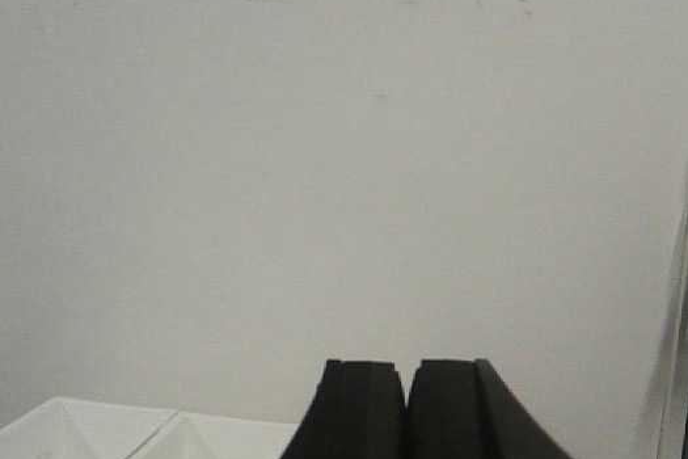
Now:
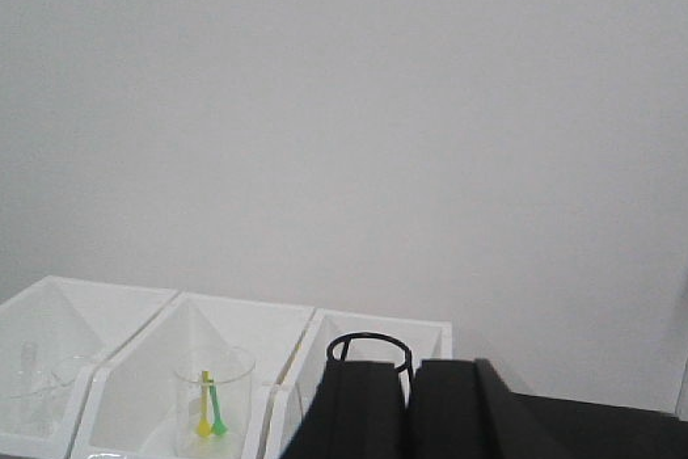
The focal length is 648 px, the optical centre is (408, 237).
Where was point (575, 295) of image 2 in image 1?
[546, 414]
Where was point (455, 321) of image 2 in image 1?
hidden
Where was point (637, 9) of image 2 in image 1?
[582, 164]
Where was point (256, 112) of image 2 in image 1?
[258, 246]
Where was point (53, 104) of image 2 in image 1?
[78, 240]
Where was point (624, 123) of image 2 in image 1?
[579, 257]
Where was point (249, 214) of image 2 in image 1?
[247, 338]
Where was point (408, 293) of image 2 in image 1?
hidden
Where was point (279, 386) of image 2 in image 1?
out of view
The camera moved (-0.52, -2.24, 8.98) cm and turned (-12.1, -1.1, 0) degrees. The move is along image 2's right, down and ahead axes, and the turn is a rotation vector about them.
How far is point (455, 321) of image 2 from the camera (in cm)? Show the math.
Match in image 1: hidden, so can't triangulate
Depth ~ 78.8 cm
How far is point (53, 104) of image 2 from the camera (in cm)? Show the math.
Match in image 1: (78, 240)
Lens distortion: small
Corrected for the turn = (78, 240) rotated by (12.1, 1.1, 0) degrees = (87, 102)
Disparity in x = 87 - 53 = 34 px
Pixels from centre = 87 - 408 = -321 px
Depth = (focal length * move right - pixels from centre * move ahead) / disparity = (648 * (-0.52) - (-321) * 8.98) / 34 = (-336.96 - (-2882.58)) / 34 = 2545.62 / 34 = 74.9 cm
